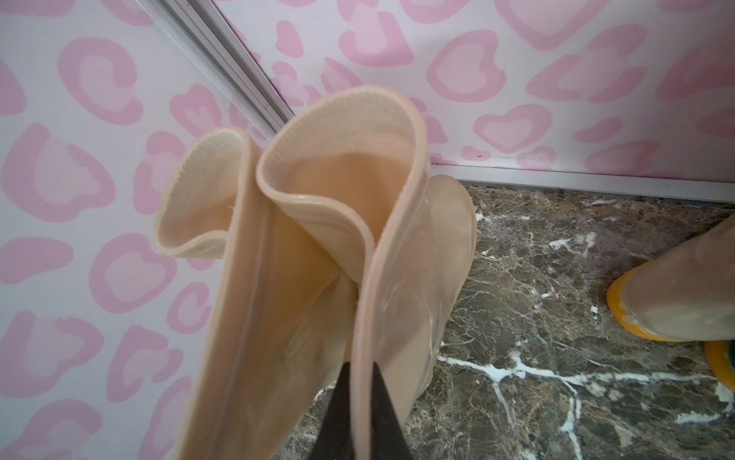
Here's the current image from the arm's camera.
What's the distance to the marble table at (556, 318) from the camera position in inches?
10.5 in

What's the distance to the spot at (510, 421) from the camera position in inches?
10.0 in

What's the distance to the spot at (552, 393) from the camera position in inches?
9.8 in

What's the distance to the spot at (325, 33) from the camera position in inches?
9.5 in

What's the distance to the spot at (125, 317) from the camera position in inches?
9.8 in

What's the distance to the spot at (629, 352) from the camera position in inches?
9.5 in

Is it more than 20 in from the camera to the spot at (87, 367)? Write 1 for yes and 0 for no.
0

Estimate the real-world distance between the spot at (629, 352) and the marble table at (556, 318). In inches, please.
2.3 in

